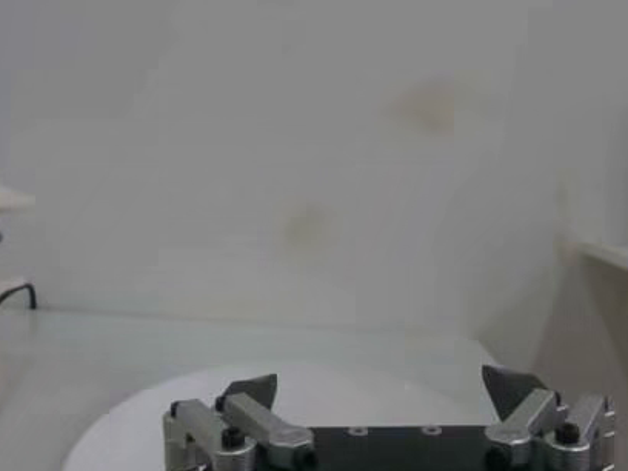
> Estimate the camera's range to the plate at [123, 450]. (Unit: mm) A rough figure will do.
372
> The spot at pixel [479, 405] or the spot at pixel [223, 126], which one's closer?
spot at pixel [479, 405]
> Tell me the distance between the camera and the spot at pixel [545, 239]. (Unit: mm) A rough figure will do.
707
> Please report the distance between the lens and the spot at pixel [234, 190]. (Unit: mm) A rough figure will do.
703
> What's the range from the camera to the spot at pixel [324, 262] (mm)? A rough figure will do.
714
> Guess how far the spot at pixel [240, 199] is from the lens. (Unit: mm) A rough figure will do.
704
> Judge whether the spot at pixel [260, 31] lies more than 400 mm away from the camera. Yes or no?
Yes.
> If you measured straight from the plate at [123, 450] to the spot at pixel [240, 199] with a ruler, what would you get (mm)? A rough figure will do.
392
